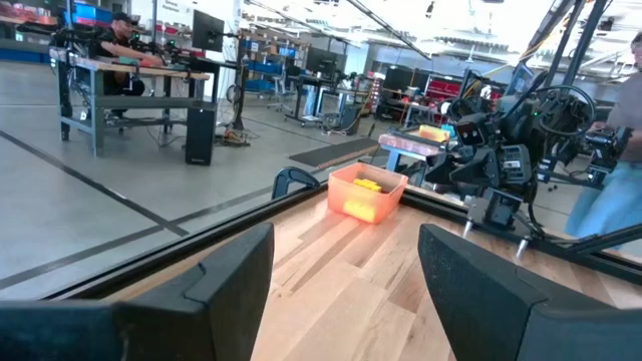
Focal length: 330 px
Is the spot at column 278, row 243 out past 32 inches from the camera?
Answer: No
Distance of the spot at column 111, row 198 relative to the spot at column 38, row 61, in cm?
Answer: approx 437.3 centimetres
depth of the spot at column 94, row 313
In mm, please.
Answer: 35 millimetres, roughly.
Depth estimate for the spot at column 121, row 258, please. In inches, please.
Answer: 69.5 inches.
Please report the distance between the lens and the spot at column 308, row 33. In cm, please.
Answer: The depth is 520.5 centimetres.
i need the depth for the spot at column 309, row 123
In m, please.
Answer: The camera is 5.719 metres from the spot at column 309, row 123.
